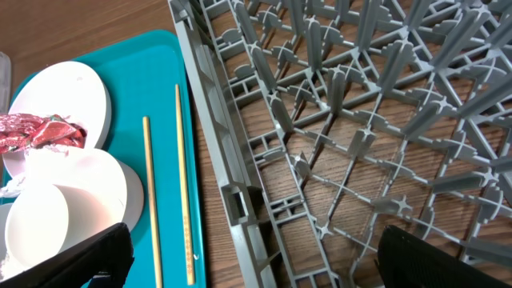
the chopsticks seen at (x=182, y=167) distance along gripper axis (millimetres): 194
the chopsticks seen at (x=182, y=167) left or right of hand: left
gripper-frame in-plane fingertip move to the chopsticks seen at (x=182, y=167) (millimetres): left 86, down 82
